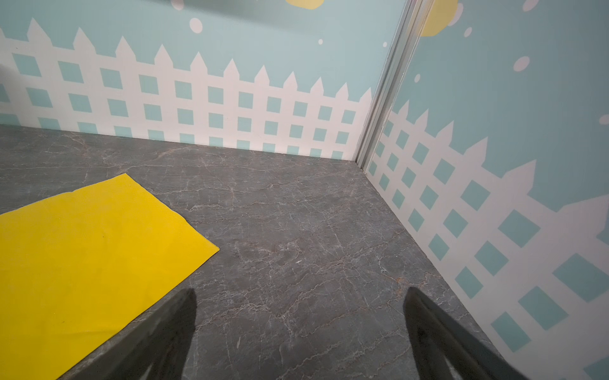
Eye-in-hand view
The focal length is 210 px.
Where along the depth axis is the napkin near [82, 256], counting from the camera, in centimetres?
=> Approximately 21.2 cm
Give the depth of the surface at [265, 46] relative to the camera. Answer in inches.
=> Approximately 16.2 in
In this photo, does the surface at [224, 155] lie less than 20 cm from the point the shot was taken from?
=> Nope
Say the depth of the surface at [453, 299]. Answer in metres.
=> Approximately 0.258 m
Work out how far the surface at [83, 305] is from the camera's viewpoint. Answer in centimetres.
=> Approximately 18.0 cm
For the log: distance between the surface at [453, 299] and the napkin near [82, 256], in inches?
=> Approximately 16.1 in
